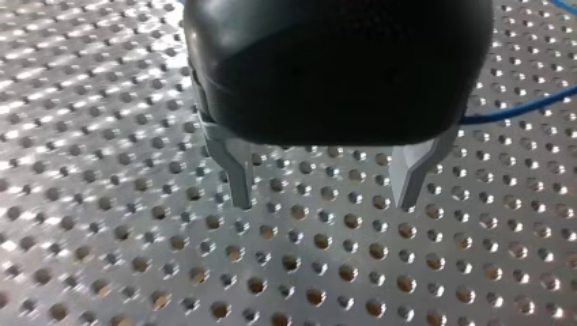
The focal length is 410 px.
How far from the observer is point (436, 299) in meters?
0.198

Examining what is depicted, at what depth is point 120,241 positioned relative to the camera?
0.674ft

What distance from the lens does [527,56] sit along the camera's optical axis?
0.936 ft

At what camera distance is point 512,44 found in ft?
0.958

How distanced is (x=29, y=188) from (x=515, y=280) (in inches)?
9.92

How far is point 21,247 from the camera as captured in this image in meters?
0.201

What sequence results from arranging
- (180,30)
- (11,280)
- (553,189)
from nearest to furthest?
(11,280)
(553,189)
(180,30)

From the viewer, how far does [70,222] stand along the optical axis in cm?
20.9

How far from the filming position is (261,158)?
0.234 metres

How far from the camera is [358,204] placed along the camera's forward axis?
22.1 cm

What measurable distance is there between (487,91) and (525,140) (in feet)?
0.132

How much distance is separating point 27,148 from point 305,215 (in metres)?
0.158

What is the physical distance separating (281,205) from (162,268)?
0.217ft

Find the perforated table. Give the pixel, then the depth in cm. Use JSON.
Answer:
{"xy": [101, 272], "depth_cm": 19.7}

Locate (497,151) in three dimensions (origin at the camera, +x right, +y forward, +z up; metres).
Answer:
(0.120, 0.243, 0.014)

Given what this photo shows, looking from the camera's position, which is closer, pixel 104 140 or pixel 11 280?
pixel 11 280

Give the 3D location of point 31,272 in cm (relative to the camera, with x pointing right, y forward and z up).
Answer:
(-12.3, 19.6, -4.6)

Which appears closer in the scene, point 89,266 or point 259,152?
point 89,266
